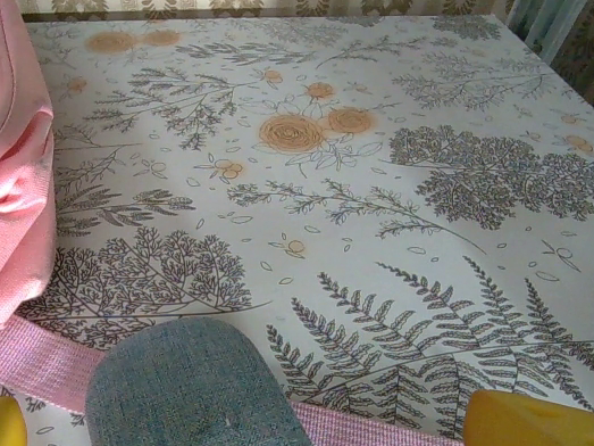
Centring the grey fabric roll seen at (203, 423) horizontally in the photo means moving it to the right.
best vertical move in the frame to get closer to the grey fabric roll seen at (203, 423): down
